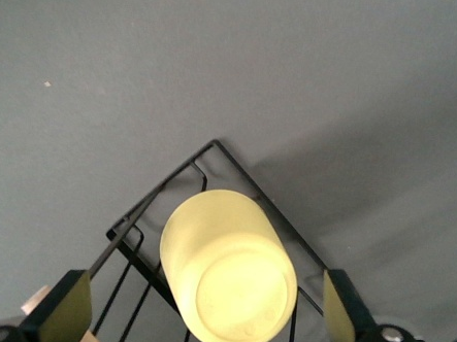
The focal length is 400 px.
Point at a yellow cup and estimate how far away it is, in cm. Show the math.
Position in the image: (228, 271)
Edge pixels: (173, 298), (282, 243)
Apparent size = √((282 - 173)² + (298 - 243)²) = 122 px
Actual size ≈ 5.6 cm
Depth = focal length × actual size / apparent size = 400 × 5.6 / 122 = 18.4 cm
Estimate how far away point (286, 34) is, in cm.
30.2
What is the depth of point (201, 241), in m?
0.186
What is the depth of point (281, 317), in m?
0.184
